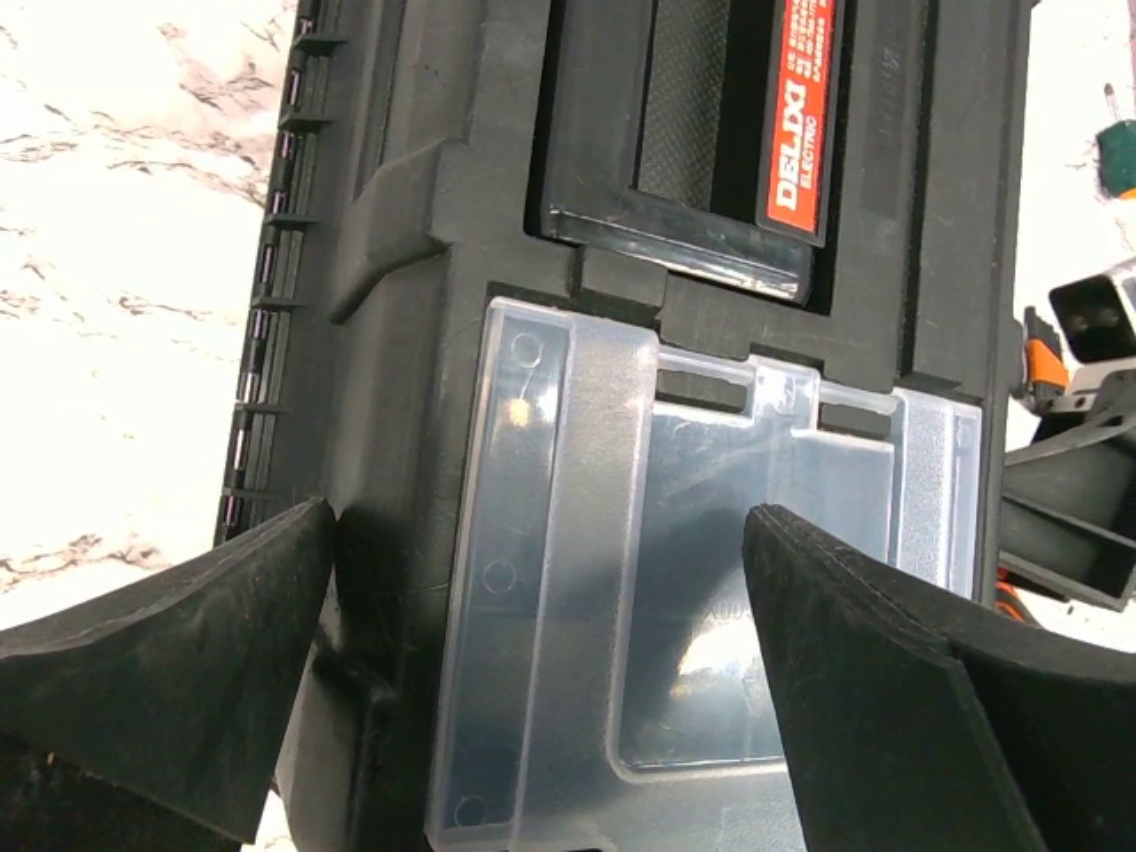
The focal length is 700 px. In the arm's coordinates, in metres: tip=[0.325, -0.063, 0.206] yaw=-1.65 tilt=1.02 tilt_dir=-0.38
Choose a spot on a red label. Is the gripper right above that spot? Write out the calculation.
Red label: at (806, 27)
Spot straight below the gripper: (542, 522)
Gap right in the picture ≈ 0.063 m
Gap up in the picture ≈ 0.119 m
Picture right, in the arm's axes = (cos(yaw), sin(yaw)) = (cos(-1.65), sin(-1.65)) = (-0.079, -0.997)
Picture up, in the arm's axes = (-sin(yaw), cos(yaw)) = (0.997, -0.079)
Move = gap right · picture right + gap up · picture up = 0.063 · (-0.079, -0.997) + 0.119 · (0.997, -0.079) = (0.114, -0.072) m
Target = tip + move = (0.325, -0.063) + (0.114, -0.072) = (0.439, -0.135) m
Length of the move = √(0.114² + (-0.072)²) = 0.135 m
Lined up (within 0.02 m)? 0.135 ≥ 0.02, so no
